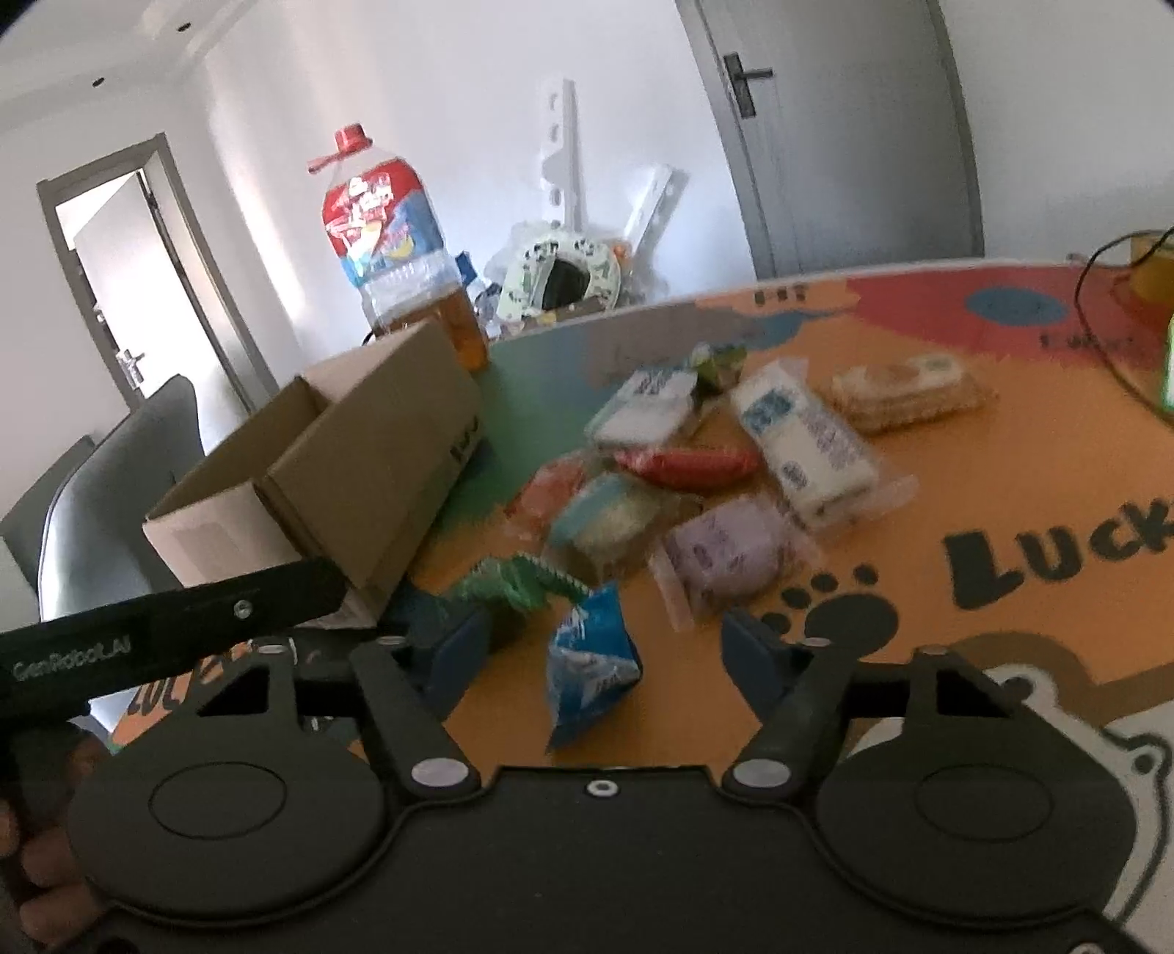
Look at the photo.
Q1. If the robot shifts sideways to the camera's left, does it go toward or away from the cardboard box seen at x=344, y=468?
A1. toward

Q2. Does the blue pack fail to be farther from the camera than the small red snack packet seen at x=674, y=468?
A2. yes

